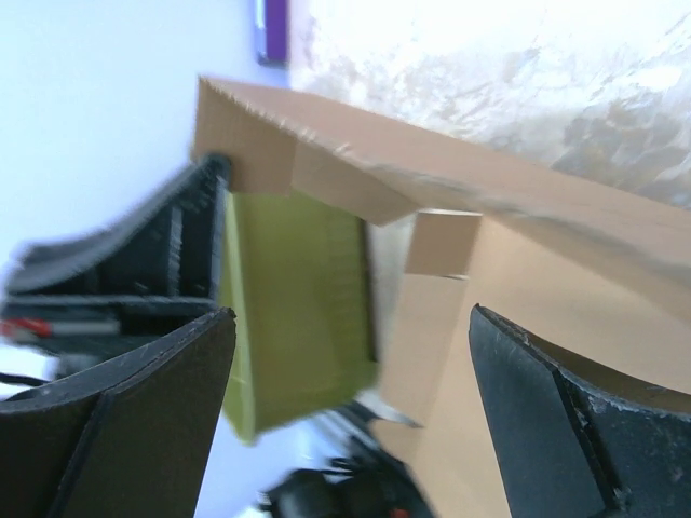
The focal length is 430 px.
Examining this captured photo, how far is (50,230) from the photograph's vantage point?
0.593 m

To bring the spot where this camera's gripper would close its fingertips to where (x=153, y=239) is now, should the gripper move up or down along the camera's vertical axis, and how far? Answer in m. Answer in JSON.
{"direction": "up", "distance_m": 0.032}

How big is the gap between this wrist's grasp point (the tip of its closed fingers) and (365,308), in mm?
362

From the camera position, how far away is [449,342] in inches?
15.71

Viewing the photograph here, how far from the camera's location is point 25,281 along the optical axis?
0.198 meters

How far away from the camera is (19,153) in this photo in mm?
569

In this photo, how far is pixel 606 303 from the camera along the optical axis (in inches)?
10.28

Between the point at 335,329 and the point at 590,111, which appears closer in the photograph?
the point at 590,111

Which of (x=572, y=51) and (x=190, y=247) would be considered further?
(x=572, y=51)

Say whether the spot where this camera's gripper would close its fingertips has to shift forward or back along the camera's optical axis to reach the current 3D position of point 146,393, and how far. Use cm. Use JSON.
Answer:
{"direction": "back", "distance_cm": 6.3}

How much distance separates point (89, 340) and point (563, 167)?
0.970 feet

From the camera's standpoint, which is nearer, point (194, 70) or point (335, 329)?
point (335, 329)

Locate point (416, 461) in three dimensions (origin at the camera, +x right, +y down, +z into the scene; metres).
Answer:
(0.066, 0.209, 0.450)

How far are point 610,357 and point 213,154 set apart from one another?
10.37 inches

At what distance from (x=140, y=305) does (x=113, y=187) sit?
496mm

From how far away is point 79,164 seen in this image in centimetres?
60.3

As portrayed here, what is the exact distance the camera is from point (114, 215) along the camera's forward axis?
0.631m

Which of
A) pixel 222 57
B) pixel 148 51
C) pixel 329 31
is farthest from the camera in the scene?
pixel 222 57

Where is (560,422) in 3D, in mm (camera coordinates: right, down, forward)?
(40, 31, 82)

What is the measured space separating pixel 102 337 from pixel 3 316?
0.041m

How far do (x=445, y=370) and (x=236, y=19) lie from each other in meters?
0.640

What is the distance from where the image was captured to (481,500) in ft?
1.226

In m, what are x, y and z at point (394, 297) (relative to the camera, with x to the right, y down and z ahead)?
(0.045, 0.036, 0.478)

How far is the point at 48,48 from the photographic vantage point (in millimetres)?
574

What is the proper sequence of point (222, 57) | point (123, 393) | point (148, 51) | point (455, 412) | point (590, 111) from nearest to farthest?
point (123, 393) → point (590, 111) → point (455, 412) → point (148, 51) → point (222, 57)

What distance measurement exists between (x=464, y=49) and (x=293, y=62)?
1.325 feet

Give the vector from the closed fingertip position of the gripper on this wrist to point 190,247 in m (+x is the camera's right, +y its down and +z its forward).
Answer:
(-0.088, -0.028, 0.081)
